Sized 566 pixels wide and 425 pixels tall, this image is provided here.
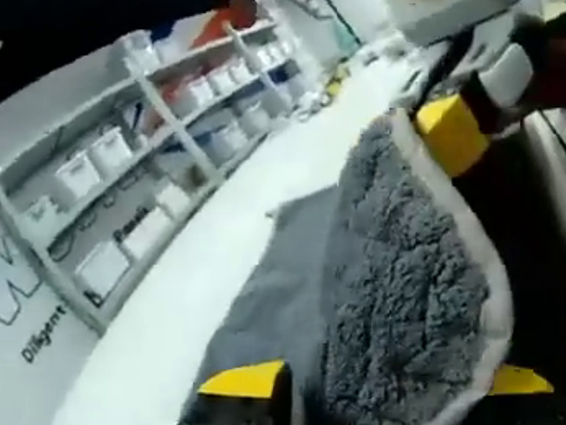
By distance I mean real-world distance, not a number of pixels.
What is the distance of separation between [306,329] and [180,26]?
4723mm

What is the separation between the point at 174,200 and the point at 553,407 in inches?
117.36

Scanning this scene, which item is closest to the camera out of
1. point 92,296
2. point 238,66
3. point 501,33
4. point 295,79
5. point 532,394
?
point 532,394

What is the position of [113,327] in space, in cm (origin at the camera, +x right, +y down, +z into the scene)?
(-53.7, 33.9, 93.3)

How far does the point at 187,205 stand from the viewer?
275.0cm

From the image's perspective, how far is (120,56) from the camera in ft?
8.70

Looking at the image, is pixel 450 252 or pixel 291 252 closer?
pixel 450 252

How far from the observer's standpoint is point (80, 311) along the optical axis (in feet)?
7.20

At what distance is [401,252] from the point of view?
0.09 metres

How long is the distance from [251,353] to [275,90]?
12.590ft

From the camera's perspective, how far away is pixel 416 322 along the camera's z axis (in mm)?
80

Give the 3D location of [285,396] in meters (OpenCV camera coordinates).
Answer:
(-0.002, 0.057, 0.098)

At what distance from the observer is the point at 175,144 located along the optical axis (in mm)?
3411

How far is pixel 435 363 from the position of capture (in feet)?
0.23

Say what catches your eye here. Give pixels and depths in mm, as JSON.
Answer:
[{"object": "white worktop", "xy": [151, 360], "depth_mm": 480}, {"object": "grey towel", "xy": [396, 295], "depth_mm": 88}]

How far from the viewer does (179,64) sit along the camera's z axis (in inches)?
121.50

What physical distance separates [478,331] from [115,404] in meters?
0.59

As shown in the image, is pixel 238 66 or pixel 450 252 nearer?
pixel 450 252
